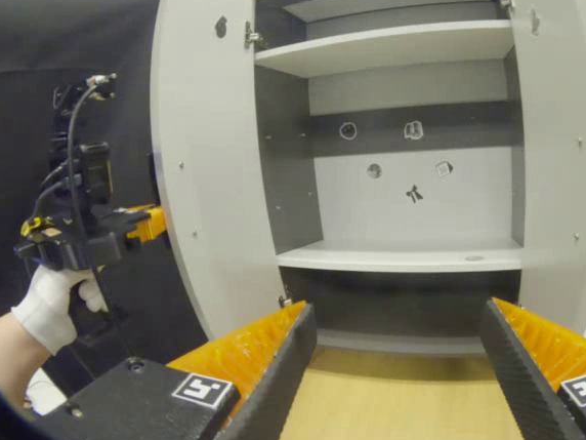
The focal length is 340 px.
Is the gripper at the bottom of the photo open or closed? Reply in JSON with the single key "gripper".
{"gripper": "open"}
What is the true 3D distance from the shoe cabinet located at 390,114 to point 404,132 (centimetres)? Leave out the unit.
6.3
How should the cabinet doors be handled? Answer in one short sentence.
Swing each door gently on its hinges without forcing it.
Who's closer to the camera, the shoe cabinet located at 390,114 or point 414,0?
point 414,0
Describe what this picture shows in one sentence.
A gripper with orange and black fingers faces an open white and grey cabinet with shelves and a few small stickers or markings on its back panel, while a white-gloved hand holds another device at the left.
